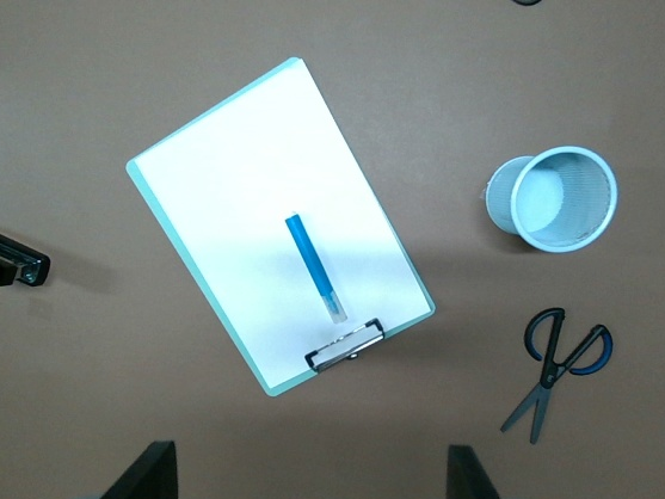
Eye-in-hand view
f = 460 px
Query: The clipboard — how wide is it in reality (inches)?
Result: 8.7 inches
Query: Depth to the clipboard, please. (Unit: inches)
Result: 19.8 inches
